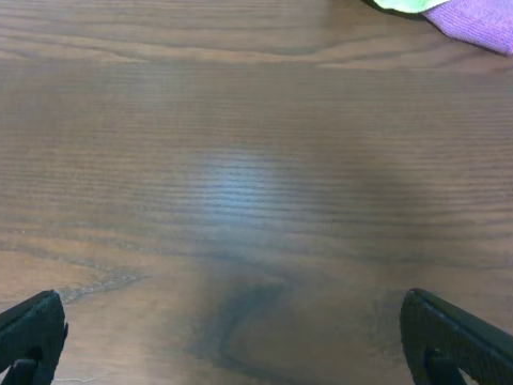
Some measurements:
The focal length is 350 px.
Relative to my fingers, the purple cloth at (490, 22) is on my right.
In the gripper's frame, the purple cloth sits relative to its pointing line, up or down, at 7.9 centimeters up.
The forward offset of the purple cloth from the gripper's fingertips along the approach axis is 23.4 centimeters.
